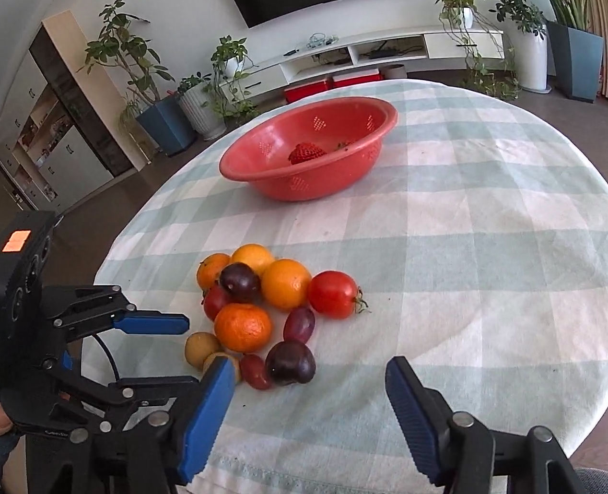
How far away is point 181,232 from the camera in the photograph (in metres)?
0.36

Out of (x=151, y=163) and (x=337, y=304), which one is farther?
(x=151, y=163)

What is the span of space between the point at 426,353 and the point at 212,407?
4.87 inches

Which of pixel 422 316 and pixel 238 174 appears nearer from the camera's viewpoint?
pixel 422 316

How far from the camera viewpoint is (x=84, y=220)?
8.940 feet

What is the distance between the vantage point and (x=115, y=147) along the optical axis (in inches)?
104.87

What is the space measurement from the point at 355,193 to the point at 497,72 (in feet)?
6.87

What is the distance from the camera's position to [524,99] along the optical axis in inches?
50.45

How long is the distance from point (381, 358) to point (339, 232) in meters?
0.12

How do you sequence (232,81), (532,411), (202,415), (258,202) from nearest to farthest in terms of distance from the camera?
1. (202,415)
2. (532,411)
3. (258,202)
4. (232,81)

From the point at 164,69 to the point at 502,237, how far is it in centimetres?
274.6

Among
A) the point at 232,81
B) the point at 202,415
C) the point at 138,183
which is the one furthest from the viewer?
the point at 138,183

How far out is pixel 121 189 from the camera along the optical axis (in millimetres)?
2706

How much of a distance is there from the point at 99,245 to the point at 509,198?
8.157 feet

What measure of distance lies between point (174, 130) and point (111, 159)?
119.5 centimetres

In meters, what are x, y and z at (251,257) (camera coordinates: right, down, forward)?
(-0.039, 0.008, 0.219)

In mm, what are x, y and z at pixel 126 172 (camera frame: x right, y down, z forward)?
(-2040, -925, 2904)

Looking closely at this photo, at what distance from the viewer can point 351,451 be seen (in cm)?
12.6

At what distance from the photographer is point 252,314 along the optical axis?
18.4 cm

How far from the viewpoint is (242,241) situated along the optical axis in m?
0.29

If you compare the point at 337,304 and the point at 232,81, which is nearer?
the point at 337,304

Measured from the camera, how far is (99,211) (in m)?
2.61

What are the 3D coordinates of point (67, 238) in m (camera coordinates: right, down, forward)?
(-2.820, -0.214, 2.682)
